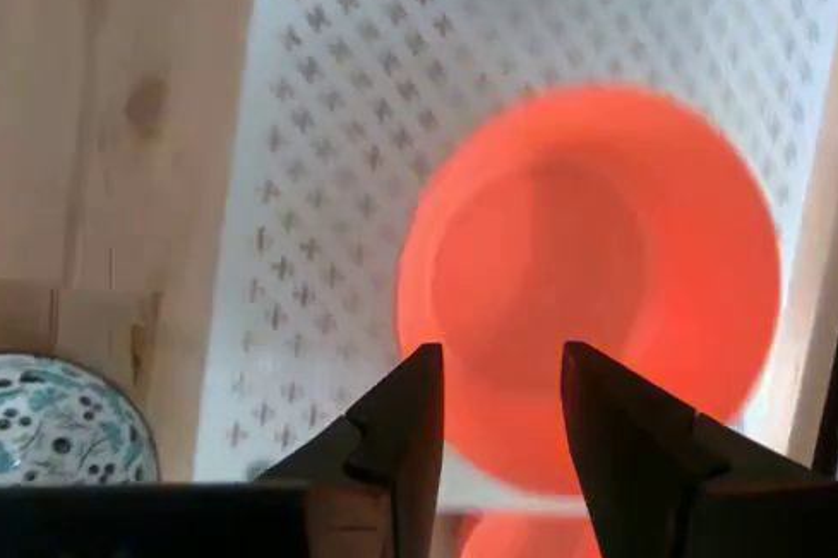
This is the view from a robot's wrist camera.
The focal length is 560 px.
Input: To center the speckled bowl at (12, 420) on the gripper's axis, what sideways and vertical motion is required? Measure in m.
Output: 0.233 to the left; 0.111 down
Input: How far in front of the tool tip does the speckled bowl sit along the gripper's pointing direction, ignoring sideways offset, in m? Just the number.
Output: 0.135
